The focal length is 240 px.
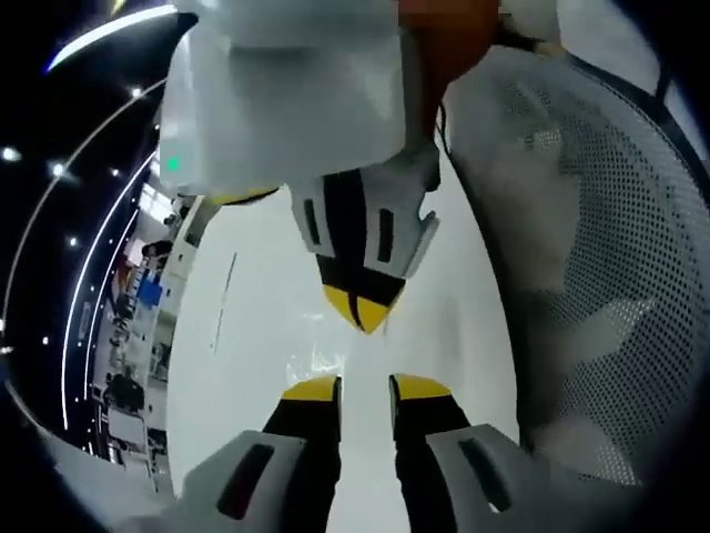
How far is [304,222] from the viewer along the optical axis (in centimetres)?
12.9

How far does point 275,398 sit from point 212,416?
271mm

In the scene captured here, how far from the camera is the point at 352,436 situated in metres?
0.21

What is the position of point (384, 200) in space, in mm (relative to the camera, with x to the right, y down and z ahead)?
(10, -27, 93)

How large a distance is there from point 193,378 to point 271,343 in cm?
42.6

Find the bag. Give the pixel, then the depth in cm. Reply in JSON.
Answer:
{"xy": [322, 361], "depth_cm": 27.6}

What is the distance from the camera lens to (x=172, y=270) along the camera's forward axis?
187.6cm

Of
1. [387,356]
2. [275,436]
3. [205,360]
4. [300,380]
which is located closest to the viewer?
[275,436]

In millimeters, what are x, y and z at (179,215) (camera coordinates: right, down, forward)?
(-3759, -1061, 3719)

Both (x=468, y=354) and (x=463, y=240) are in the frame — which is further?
(x=463, y=240)

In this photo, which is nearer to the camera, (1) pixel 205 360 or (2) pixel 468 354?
(2) pixel 468 354

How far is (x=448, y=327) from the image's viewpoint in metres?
0.21

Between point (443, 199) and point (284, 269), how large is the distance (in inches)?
11.45

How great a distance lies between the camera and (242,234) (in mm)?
631

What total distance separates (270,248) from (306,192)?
0.40 meters

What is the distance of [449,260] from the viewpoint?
0.775 feet

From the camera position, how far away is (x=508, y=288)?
19.1 centimetres

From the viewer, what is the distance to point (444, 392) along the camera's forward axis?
7.9 centimetres
